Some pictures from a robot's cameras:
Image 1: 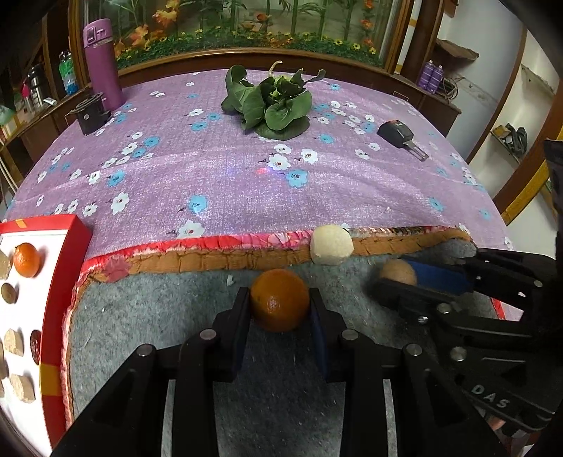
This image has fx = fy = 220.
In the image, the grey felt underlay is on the left.
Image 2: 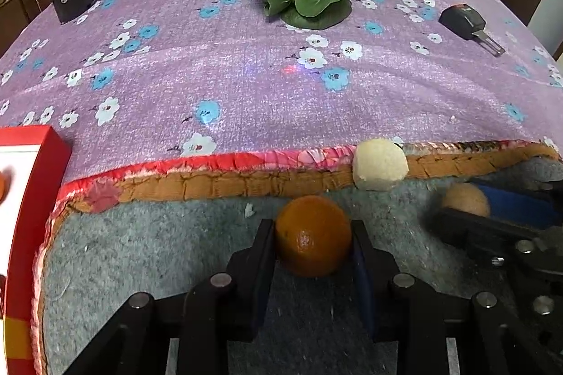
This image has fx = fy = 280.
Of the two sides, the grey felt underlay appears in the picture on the left.
